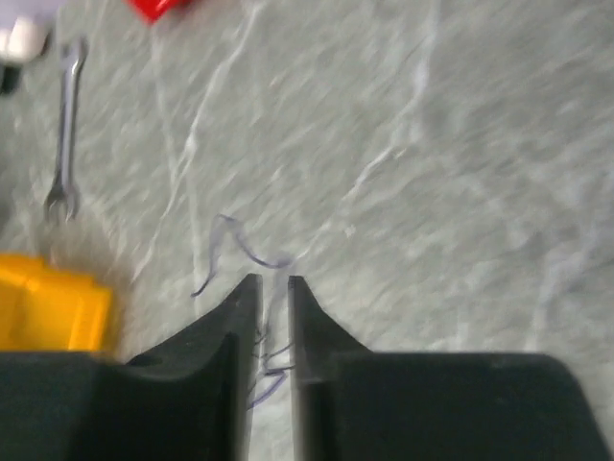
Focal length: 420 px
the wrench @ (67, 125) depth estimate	0.482 m
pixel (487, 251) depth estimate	0.298 m
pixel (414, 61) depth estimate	0.325 m
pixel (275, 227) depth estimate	0.367 m
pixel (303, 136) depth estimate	0.361 m
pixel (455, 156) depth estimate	0.310 m
